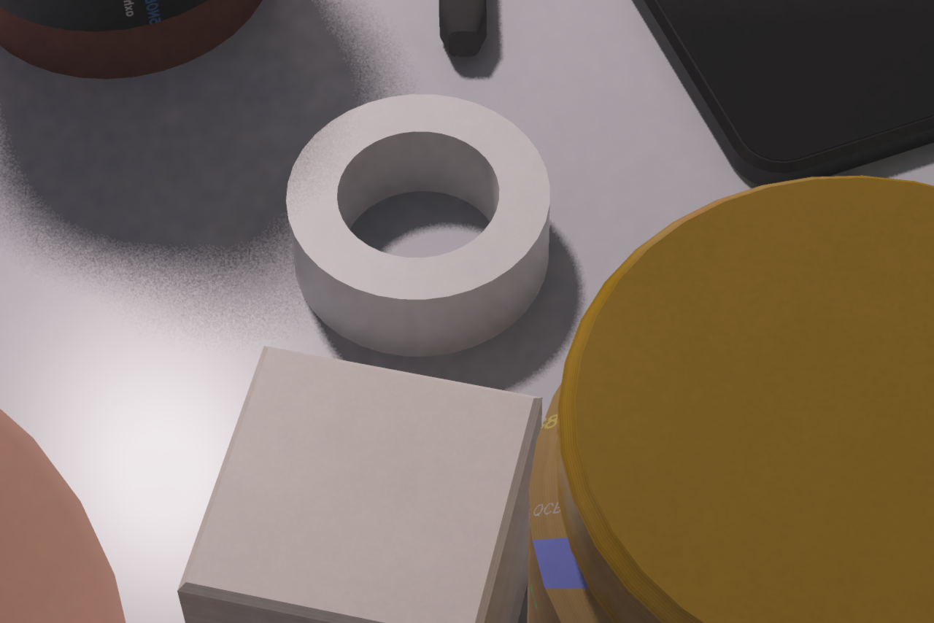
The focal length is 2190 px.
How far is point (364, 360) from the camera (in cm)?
43.0
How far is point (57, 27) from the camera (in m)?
0.463
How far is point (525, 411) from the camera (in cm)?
36.4
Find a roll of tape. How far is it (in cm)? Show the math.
Pixel: (408, 161)
Edges: (418, 94), (418, 356)
Size in pixels = 356 - 94 = 262 px
True size ~ 5.5 cm
Distance from the camera = focal length * true size / size in pixels = 2190 * 5.5 / 262 = 46.0 cm
